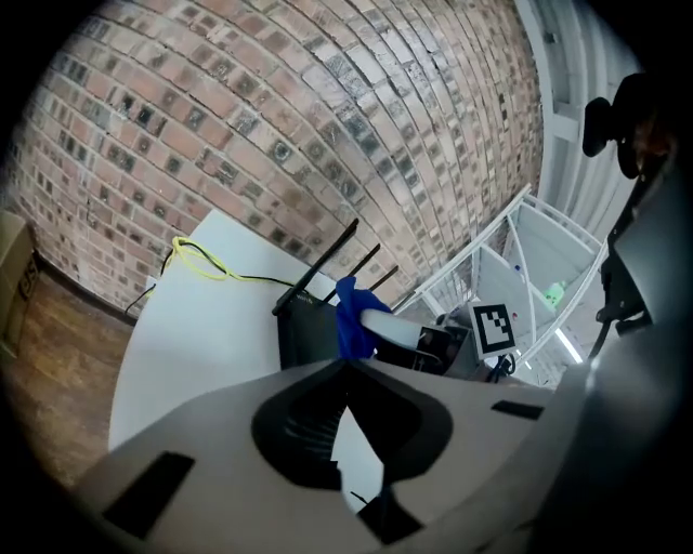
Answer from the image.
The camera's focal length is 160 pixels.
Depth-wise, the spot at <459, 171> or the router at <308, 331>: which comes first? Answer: the router at <308, 331>
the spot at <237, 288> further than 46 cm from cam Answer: no
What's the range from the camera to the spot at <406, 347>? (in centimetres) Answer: 16.5 cm
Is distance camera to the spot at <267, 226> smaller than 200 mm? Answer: no
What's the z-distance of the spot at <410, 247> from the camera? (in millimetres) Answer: 701 mm
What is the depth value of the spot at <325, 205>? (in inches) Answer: 17.9 in
